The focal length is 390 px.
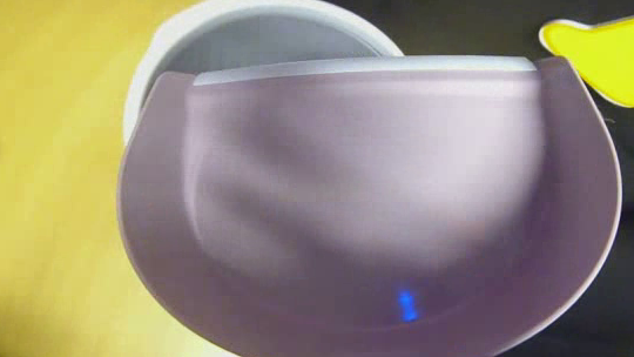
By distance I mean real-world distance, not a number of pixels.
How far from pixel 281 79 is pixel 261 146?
0.123 ft

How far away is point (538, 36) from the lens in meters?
0.29

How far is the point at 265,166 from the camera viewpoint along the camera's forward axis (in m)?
0.17

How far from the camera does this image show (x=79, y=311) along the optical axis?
0.41 metres

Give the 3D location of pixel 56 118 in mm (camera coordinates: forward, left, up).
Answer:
(435, 375, 96)

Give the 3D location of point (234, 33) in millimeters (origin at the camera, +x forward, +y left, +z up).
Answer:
(283, 71, 133)

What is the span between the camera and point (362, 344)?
0.13 meters

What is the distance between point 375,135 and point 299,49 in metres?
0.19

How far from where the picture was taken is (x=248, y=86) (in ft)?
0.58

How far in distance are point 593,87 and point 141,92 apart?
0.41 meters

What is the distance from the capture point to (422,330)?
0.14 meters

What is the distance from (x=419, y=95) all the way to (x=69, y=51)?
56.5cm

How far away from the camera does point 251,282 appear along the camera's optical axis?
0.521 feet

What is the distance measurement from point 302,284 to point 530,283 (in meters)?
0.10

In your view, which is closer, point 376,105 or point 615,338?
point 376,105

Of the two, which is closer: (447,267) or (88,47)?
(447,267)

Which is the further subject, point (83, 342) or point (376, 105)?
point (83, 342)

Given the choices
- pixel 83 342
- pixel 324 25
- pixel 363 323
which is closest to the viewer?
pixel 363 323

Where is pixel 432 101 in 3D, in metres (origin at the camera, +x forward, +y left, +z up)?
(0.160, -0.051, 0.040)

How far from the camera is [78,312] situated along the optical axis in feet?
1.35

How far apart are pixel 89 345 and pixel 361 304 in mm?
476

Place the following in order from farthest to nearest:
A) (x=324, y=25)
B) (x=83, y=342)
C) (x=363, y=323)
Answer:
(x=83, y=342), (x=324, y=25), (x=363, y=323)

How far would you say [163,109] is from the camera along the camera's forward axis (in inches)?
6.77
